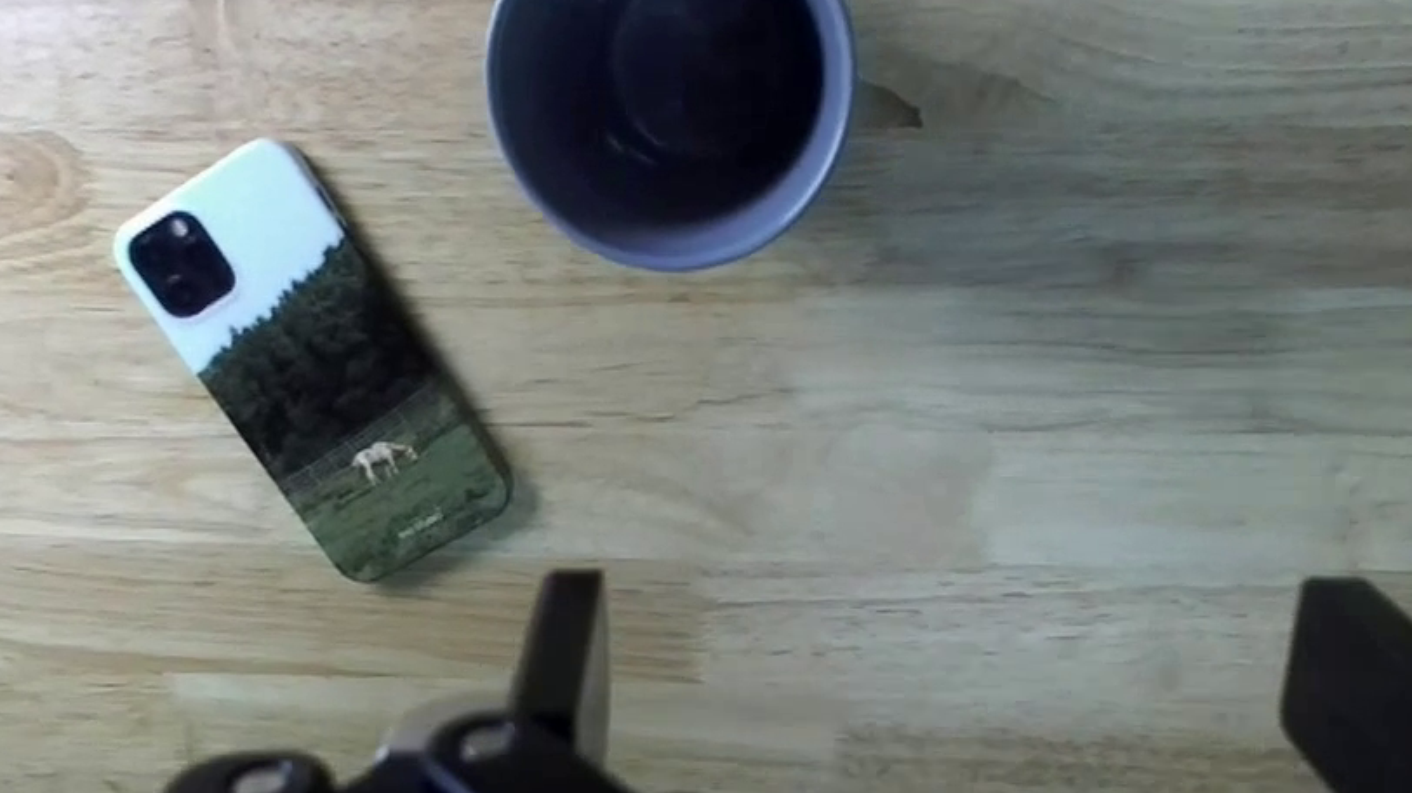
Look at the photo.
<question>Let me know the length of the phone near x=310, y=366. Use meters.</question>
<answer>0.150 m</answer>
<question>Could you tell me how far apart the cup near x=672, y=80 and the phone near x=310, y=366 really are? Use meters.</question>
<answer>0.157 m</answer>
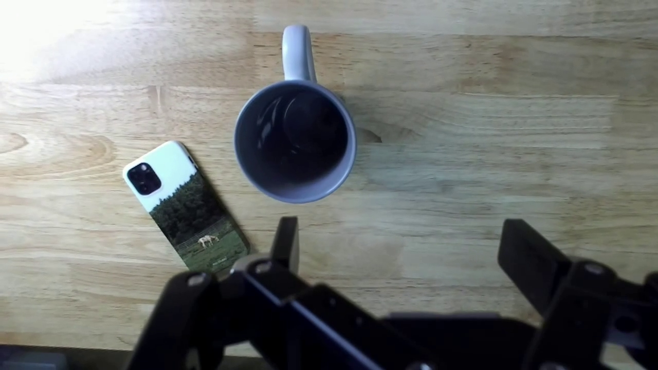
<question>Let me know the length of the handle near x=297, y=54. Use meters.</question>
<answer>0.038 m</answer>
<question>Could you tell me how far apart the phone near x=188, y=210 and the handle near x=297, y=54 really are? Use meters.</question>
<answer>0.226 m</answer>
